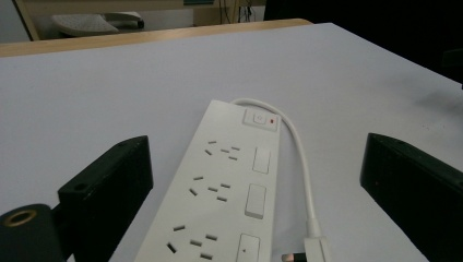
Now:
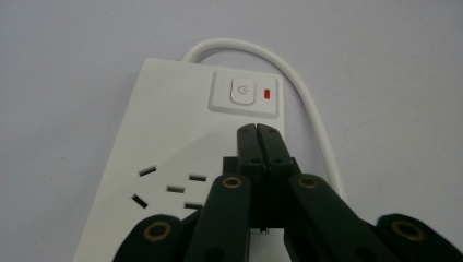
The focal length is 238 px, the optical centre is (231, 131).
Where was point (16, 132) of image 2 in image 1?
[140, 126]
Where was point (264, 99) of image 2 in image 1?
[270, 123]
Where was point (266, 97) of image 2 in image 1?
[271, 122]
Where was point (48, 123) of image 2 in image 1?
[156, 124]
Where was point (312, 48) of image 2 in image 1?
[300, 110]
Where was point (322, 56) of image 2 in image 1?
[306, 114]
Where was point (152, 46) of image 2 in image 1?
[210, 98]
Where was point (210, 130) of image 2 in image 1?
[242, 131]
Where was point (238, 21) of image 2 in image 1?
[258, 92]
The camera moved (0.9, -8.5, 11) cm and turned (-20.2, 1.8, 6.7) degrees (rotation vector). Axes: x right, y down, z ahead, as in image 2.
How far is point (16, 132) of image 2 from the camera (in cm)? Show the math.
Match in image 1: (140, 126)
Lens distortion: small
With the camera's turn undone = (140, 126) rotated by (20.2, -1.8, -6.7) degrees = (120, 50)
Disparity in x = 120 - 16 = 104 px
Pixels from centre = 120 - 231 = -111 px
Depth = (focal length · move right - pixels from centre · move ahead) / disparity = (238 · 0.9 - (-111) · 11) / 104 = (214.2 - (-1221)) / 104 = 1435.2 / 104 = 13.8 cm
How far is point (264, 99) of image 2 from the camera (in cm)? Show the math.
Match in image 1: (270, 123)
Lens distortion: small
With the camera's turn undone = (270, 123) rotated by (20.2, -1.8, -6.7) degrees = (259, 30)
Disparity in y = 30 - 99 = -69 px
Pixels from centre = 30 - 131 = -101 px
Depth = (focal length · move down - pixels from centre · move ahead) / disparity = (238 · (-8.5) - (-101) · 11) / (-69) = (-2023 - (-1111)) / (-69) = -912 / (-69) = 13.2 cm
